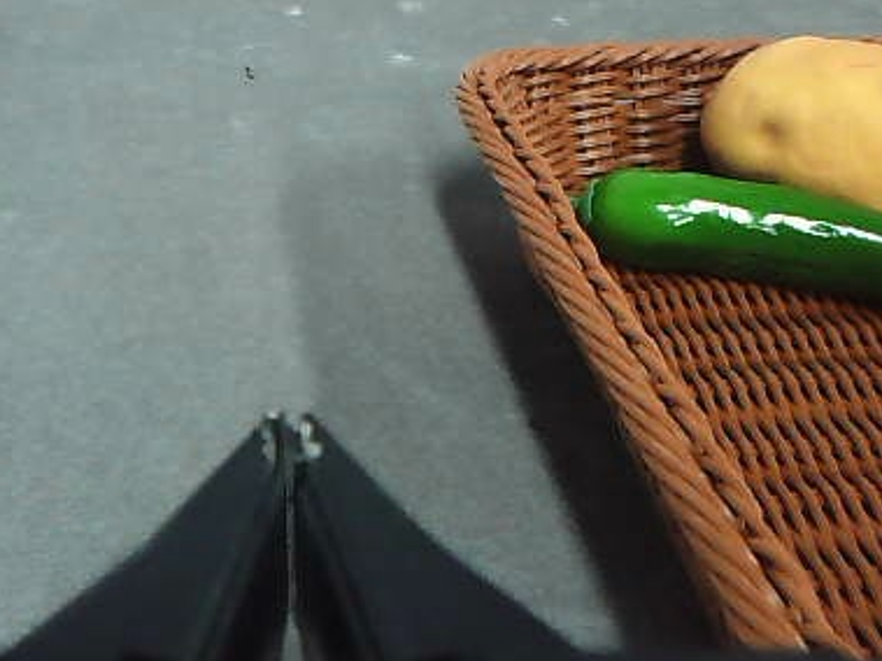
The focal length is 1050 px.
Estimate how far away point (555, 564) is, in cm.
26.3
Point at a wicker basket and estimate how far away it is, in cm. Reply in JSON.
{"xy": [822, 443], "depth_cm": 27.8}
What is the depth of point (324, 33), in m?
0.546
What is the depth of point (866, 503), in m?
0.260
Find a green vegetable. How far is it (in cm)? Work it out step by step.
Position in the image: (657, 222)
Endpoints: (794, 285), (816, 194)
Span in pixels = √((816 - 794)² + (285 - 194)²) = 94 px
Actual span ≈ 2.8 cm
Depth = focal length × actual span / span in pixels = 1050 × 2.8 / 94 = 31.3 cm
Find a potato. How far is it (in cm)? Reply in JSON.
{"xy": [848, 119], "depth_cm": 32.3}
